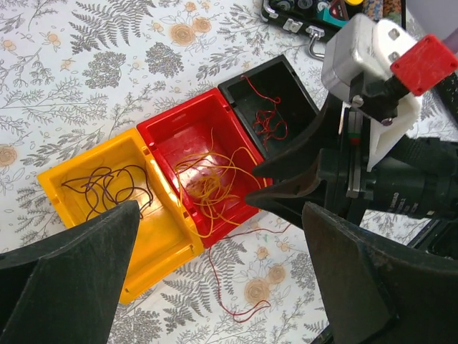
From the end effector fingertips to the yellow bin at (167, 243) it is 26.6 centimeters.
